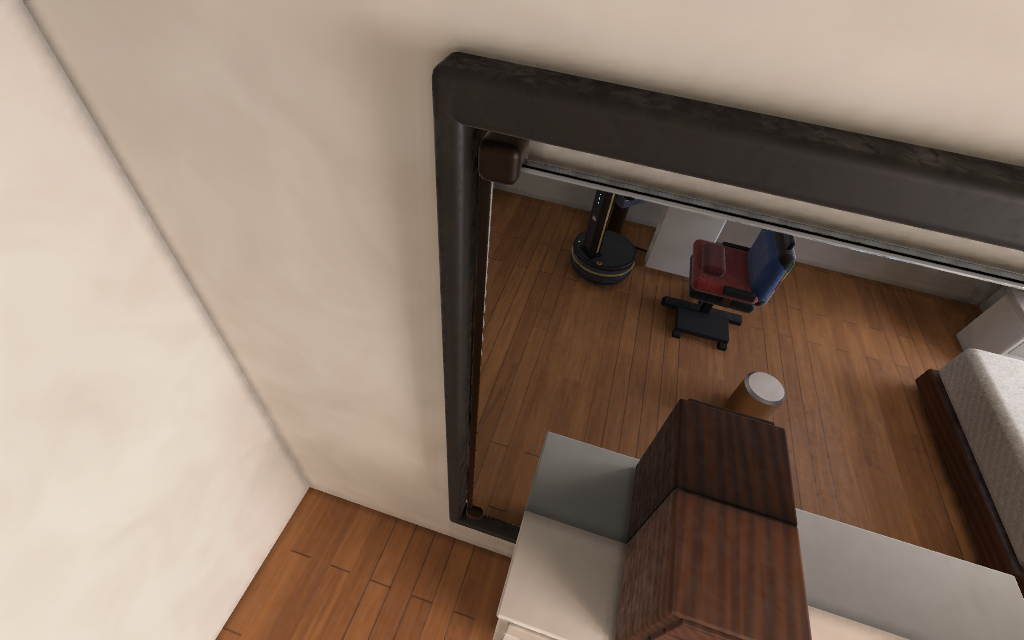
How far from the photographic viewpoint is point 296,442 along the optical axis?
232.1cm

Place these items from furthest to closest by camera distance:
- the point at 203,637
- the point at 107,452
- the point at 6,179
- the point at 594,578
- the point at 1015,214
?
the point at 203,637
the point at 594,578
the point at 107,452
the point at 6,179
the point at 1015,214

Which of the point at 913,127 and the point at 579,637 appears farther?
the point at 579,637

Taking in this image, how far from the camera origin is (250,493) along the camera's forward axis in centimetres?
221.7

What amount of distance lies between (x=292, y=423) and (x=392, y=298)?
1237 millimetres

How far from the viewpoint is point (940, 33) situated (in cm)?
58.9

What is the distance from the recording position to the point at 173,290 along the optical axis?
1.493m

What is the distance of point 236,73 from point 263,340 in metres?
1.002

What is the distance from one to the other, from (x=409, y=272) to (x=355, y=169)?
0.287 m

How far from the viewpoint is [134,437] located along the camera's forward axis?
150.1cm

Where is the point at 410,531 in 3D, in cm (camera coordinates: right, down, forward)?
(-58.9, 122.7, 267.5)

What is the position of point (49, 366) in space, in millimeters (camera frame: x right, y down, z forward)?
(-1198, 120, 1194)

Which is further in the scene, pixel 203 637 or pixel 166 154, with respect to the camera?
pixel 203 637

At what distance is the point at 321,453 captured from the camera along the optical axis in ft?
7.637

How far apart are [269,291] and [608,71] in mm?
1195

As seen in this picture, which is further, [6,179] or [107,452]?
[107,452]

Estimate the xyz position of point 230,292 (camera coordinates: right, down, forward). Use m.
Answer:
(-0.922, -0.090, 1.511)

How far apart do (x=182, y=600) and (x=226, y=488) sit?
47.1 cm

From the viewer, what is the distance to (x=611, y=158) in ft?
2.458

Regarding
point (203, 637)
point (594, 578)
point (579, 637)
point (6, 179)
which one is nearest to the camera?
point (6, 179)

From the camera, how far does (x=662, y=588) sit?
1316 millimetres

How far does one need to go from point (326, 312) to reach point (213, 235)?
37.2 centimetres

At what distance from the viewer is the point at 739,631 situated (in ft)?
3.963
